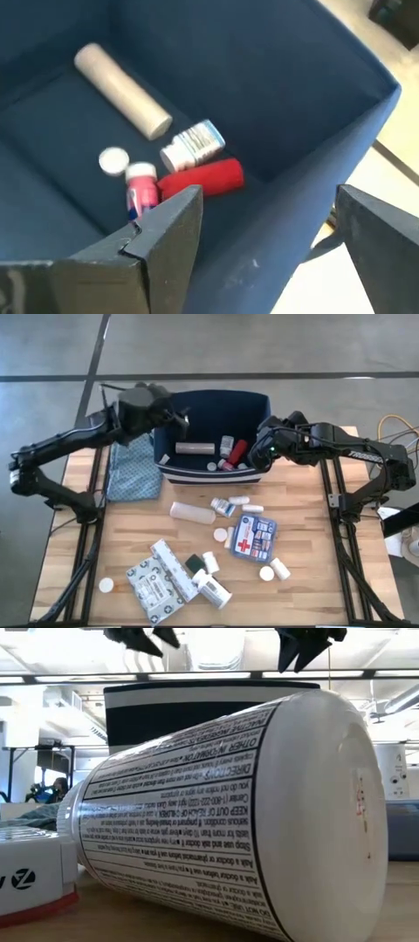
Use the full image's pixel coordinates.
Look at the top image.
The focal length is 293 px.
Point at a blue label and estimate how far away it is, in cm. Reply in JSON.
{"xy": [190, 145], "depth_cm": 40.5}
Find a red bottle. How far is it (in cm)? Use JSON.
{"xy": [202, 178], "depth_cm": 38.8}
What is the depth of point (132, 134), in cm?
41.3
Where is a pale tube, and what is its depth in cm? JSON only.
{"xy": [123, 104], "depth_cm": 40.3}
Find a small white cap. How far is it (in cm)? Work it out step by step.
Location: (113, 159)
Endpoints: (103, 150), (124, 171)
Size in the image = sqrt((124 - 103)**2 + (171 - 150)**2) = 30 px
Actual size ~ 4.0 cm
Depth = focal length * actual size / size in the image = 293 * 4.0 / 30 = 39.1 cm
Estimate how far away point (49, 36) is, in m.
0.370
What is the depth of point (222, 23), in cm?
31.9
